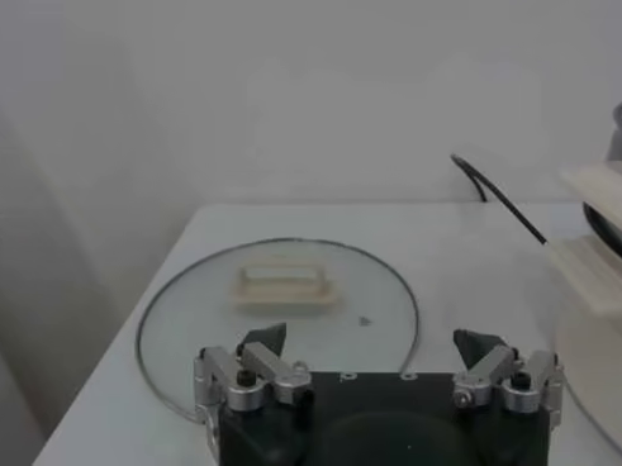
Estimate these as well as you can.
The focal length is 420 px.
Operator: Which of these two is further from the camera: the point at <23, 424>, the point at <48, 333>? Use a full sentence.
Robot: Of the point at <23, 424> and the point at <48, 333>, the one farther from the camera is the point at <48, 333>.
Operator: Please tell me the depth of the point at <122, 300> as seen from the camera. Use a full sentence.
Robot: The z-distance from the camera to the point at <122, 300> is 30.8 inches.
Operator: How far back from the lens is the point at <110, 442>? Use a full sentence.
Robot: From the viewpoint of this photo, the point at <110, 442> is 13.0 inches away.
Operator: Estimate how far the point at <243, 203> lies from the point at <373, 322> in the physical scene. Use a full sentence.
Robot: The actual distance between the point at <373, 322> and the point at <243, 203> is close to 13.1 inches.
